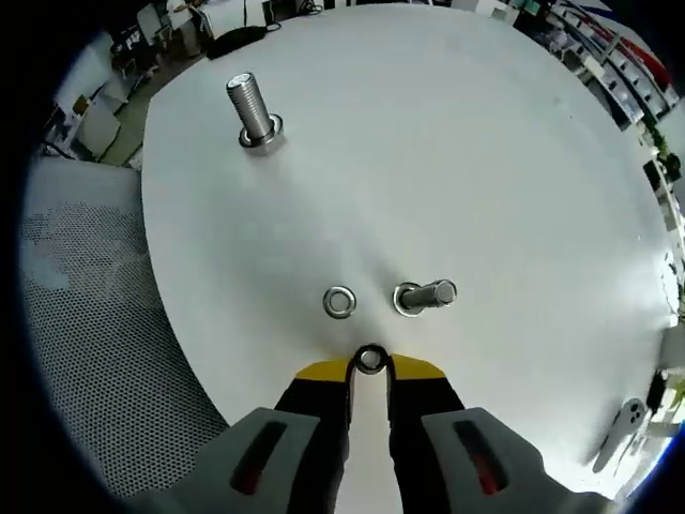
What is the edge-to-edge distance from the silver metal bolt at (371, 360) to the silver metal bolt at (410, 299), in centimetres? ~2.7 centimeters
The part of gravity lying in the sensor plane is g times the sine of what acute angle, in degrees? ~13°
